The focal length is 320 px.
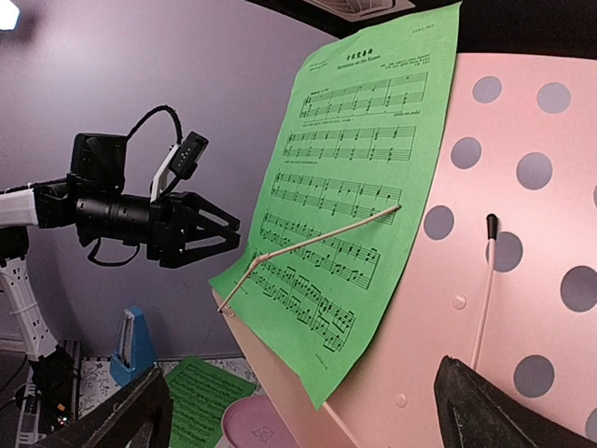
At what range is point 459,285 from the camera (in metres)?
0.146

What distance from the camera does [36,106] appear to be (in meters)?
0.480

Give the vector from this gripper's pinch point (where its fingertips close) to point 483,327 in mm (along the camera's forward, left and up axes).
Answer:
(35, -86, 3)

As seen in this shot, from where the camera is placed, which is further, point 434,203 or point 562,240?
point 434,203

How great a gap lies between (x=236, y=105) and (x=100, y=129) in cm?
31.7

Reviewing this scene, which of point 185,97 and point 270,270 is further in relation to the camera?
point 185,97

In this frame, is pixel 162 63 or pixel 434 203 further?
pixel 162 63

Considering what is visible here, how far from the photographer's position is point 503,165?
13.9 centimetres

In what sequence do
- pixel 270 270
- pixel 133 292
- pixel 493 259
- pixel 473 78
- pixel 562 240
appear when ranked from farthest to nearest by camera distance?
pixel 133 292 > pixel 270 270 > pixel 473 78 > pixel 493 259 > pixel 562 240

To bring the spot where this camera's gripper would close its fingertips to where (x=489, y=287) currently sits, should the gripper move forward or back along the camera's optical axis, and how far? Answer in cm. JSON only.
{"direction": "forward", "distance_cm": 3.8}

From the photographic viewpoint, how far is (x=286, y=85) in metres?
0.743

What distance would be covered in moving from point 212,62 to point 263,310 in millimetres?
597

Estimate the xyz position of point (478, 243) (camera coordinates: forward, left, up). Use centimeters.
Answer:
(14.3, -9.0, -1.1)

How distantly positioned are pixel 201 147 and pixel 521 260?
1.062ft

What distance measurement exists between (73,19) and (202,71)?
1.085 feet

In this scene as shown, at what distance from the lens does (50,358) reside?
1.428ft

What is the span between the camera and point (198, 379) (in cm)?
72.2

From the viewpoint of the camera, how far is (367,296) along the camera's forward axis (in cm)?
19.0

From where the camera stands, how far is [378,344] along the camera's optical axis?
17.5 cm

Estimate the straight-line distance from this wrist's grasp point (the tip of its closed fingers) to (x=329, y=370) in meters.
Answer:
0.103

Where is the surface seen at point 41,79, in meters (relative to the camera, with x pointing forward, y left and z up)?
(0.467, 0.542, 0.298)

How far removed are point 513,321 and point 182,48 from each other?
73.7 centimetres

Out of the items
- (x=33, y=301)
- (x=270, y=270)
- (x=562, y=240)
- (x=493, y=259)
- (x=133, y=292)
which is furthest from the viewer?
(x=133, y=292)

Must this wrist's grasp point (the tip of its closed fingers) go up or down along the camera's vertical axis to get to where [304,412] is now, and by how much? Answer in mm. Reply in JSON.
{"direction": "down", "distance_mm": 74}

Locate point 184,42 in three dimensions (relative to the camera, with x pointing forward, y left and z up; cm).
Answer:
(59.6, 25.6, 39.7)

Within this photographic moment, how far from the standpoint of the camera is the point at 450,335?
5.58 inches

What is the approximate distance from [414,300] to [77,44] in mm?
746
